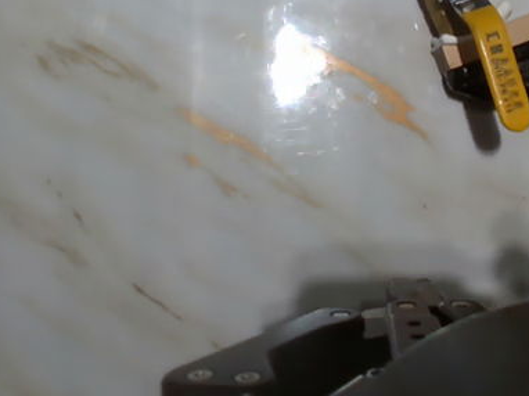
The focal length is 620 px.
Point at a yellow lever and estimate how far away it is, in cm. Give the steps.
Location: (483, 21)
Opposite edges: (479, 8), (523, 129)
Apparent size = √((523 - 479)² + (129 - 8)²) = 129 px
Physical size ≈ 6.7 cm
Depth = focal length × physical size / apparent size = 620 × 6.7 / 129 = 32.2 cm
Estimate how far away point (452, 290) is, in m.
0.38
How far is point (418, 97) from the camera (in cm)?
38.7
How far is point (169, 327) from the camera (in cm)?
38.0
